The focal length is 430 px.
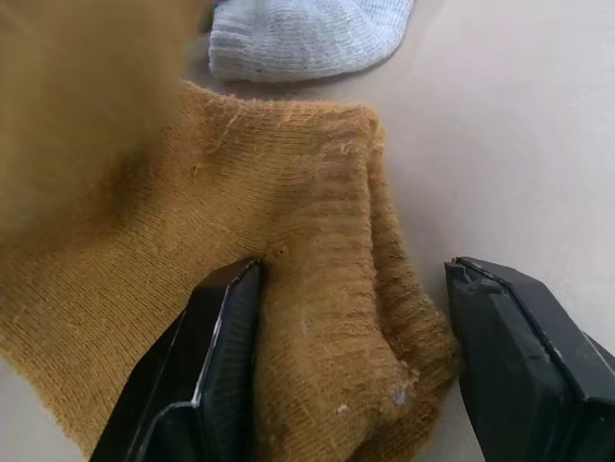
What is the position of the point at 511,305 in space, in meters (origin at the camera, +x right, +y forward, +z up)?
(0.034, 0.070, -0.012)

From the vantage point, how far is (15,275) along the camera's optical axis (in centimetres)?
10.0

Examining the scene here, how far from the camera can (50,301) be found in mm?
100

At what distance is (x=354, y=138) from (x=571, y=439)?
70 mm

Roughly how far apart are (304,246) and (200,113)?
0.170ft

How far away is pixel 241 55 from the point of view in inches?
5.23

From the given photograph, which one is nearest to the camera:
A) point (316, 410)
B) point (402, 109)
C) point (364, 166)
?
point (316, 410)

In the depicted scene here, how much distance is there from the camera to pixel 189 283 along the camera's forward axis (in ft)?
0.331

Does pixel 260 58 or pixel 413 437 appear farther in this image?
pixel 260 58

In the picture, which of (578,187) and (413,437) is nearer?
(413,437)

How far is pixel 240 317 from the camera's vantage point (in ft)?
0.245

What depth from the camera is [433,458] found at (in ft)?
0.254

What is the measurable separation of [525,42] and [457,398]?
112 mm

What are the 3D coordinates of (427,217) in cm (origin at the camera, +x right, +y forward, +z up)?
(2.9, 10.2, 0.3)

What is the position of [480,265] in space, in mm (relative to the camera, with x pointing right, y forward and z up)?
(35, 86, -7)

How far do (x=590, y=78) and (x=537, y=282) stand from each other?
0.274 ft

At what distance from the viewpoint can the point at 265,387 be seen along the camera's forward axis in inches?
2.97

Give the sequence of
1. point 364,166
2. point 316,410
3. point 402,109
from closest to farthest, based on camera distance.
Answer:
point 316,410, point 364,166, point 402,109

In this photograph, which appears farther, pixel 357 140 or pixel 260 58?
pixel 260 58

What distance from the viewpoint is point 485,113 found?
0.121m

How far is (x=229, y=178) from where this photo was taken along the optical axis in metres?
0.112

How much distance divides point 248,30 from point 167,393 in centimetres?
11.4

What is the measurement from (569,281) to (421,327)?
0.039 metres
